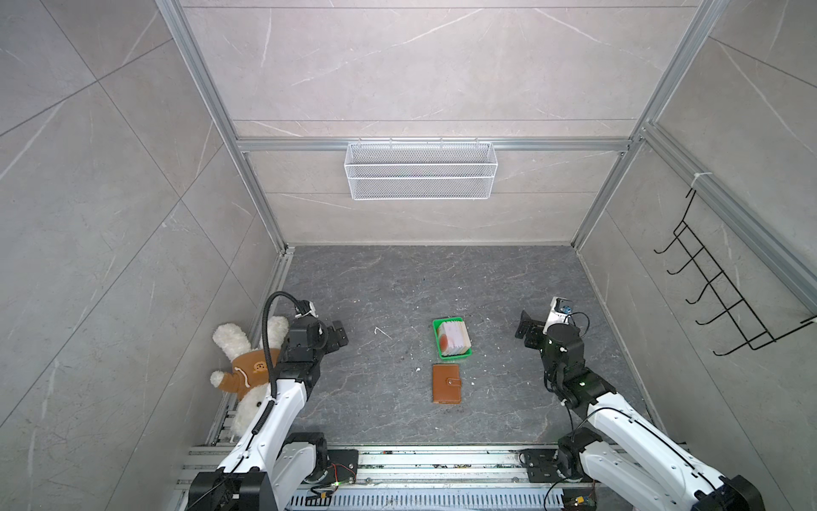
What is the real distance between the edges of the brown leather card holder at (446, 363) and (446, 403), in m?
0.110
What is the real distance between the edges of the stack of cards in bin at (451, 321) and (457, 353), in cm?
9.6
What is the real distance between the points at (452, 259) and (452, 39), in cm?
67.9
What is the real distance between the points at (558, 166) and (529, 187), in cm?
11.1
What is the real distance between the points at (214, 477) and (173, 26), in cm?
92.5
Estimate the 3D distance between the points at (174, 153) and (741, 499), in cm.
121.1
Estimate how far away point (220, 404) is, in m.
0.894
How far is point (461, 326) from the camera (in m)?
0.944
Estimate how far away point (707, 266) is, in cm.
73.4
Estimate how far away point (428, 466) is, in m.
0.765
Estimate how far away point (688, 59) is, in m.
0.763
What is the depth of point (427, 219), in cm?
118.0
